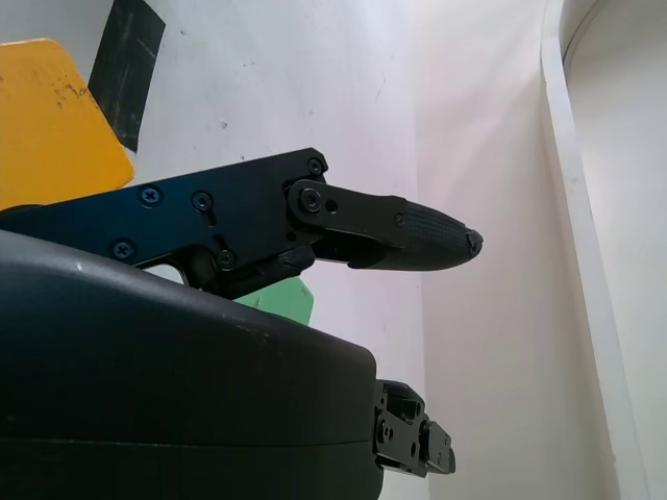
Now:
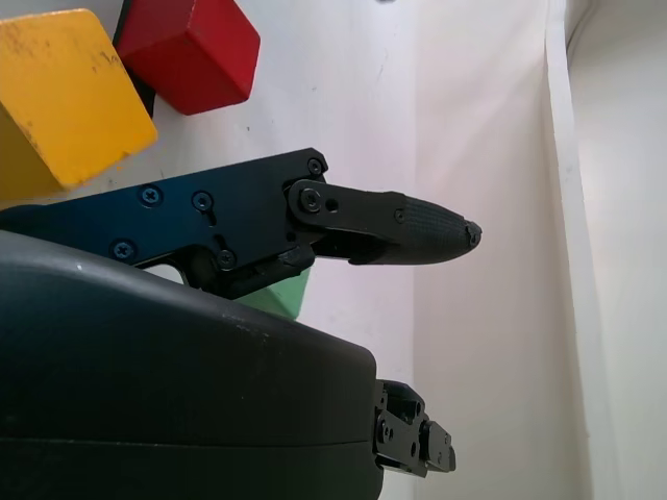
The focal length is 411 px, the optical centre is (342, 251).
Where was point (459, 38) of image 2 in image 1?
[454, 55]
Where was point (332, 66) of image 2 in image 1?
[328, 88]
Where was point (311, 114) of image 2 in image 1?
[307, 138]
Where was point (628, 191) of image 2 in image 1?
[636, 201]
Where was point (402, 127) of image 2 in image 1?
[402, 146]
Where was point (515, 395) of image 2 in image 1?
[532, 419]
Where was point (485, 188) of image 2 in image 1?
[488, 204]
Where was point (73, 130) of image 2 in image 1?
[33, 173]
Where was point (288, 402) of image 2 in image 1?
on the gripper
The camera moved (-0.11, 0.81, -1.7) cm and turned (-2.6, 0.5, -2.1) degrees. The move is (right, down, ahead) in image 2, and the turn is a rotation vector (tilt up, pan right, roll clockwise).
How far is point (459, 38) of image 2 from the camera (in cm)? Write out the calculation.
Match in image 1: (454, 55)
Lens distortion: small
With the camera's turn undone = (454, 55) rotated by (2.6, -0.5, 2.1) degrees = (460, 36)
Shift in y = 36 − 38 = -2 px, too small to triangulate
Depth ≈ 82.7 cm
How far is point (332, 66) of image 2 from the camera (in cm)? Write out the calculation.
Match in image 1: (328, 88)
Lens distortion: small
With the camera's turn undone = (328, 88) rotated by (2.6, -0.5, 2.1) degrees = (331, 65)
Shift in x = 331 − 332 = -1 px, too small to triangulate
Depth ≈ 44.8 cm
